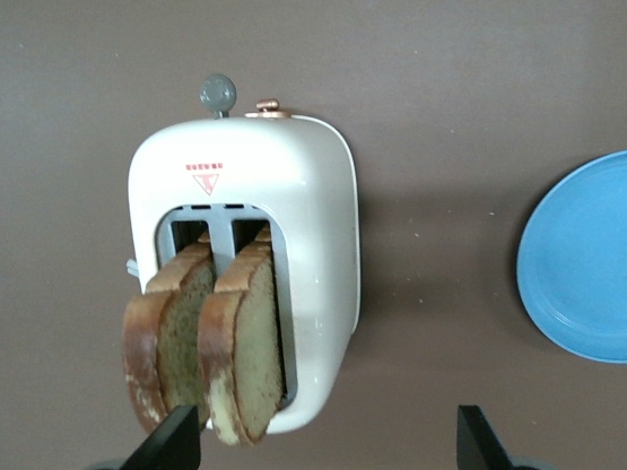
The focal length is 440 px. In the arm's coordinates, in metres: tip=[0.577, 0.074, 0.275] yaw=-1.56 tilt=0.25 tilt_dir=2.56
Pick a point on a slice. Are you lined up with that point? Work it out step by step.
Slice: at (164, 382)
Going straight down, the gripper lands at: (386, 228)
Gap right in the image: about -0.101 m
Gap up in the image: about -0.027 m
Image right, in the arm's axes = (cos(yaw), sin(yaw)) = (cos(-1.56), sin(-1.56)) = (0.011, -1.000)
Image up, in the arm's axes = (-sin(yaw), cos(yaw)) = (1.000, 0.011)
Move = gap right * image right + gap up * image up = -0.101 * (0.011, -1.000) + (-0.027) * (1.000, 0.011) = (-0.028, 0.101) m
Goal = tip + move = (0.577, 0.074) + (-0.028, 0.101) = (0.549, 0.175) m
Distance to move = sqrt((-0.028)^2 + 0.101^2) = 0.105 m
Lined up (within 0.02 m)? 0.105 >= 0.02, so no
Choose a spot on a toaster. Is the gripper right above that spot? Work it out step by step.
Toaster: at (221, 175)
Going straight down, the gripper lands at: (386, 228)
Gap right in the image: about -0.088 m
Gap up in the image: about 0.074 m
Image right, in the arm's axes = (cos(yaw), sin(yaw)) = (cos(-1.56), sin(-1.56)) = (0.011, -1.000)
Image up, in the arm's axes = (-sin(yaw), cos(yaw)) = (1.000, 0.011)
Move = gap right * image right + gap up * image up = -0.088 * (0.011, -1.000) + 0.074 * (1.000, 0.011) = (0.073, 0.089) m
Goal = tip + move = (0.577, 0.074) + (0.073, 0.089) = (0.650, 0.163) m
Distance to move = sqrt(0.073^2 + 0.089^2) = 0.115 m
Lined up (within 0.02 m)? 0.115 >= 0.02, so no
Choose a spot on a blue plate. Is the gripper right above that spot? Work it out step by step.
Blue plate: at (616, 261)
Going straight down, the gripper lands at: (386, 228)
Gap right in the image: about 0.213 m
Gap up in the image: about -0.026 m
Image right, in the arm's axes = (cos(yaw), sin(yaw)) = (cos(-1.56), sin(-1.56)) = (0.011, -1.000)
Image up, in the arm's axes = (-sin(yaw), cos(yaw)) = (1.000, 0.011)
Move = gap right * image right + gap up * image up = 0.213 * (0.011, -1.000) + (-0.026) * (1.000, 0.011) = (-0.024, -0.213) m
Goal = tip + move = (0.577, 0.074) + (-0.024, -0.213) = (0.553, -0.139) m
Distance to move = sqrt((-0.024)^2 + (-0.213)^2) = 0.214 m
Lined up (within 0.02 m)? 0.214 >= 0.02, so no
